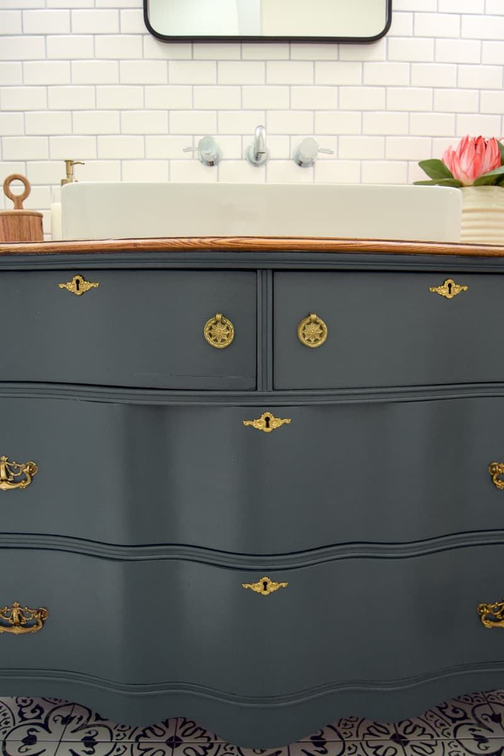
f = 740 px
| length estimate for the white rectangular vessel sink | 0.66 m |
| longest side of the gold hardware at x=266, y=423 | 0.07 m |
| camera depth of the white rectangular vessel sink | 1.22 m |
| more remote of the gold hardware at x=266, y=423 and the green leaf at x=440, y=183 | the green leaf |
